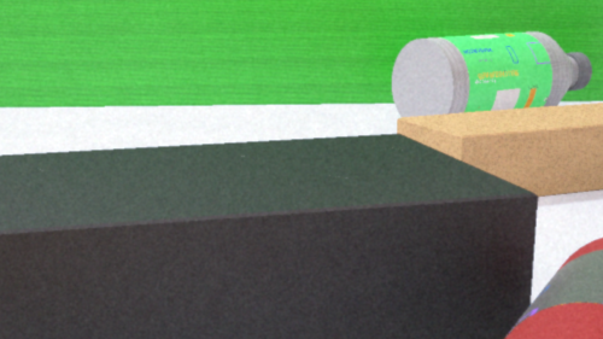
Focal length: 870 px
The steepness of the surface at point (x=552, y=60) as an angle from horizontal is 65 degrees.
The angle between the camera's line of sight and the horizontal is 12 degrees.
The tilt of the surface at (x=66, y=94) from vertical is 0 degrees.
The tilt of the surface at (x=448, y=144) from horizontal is 90 degrees.
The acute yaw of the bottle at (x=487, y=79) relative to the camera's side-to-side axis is 33 degrees.
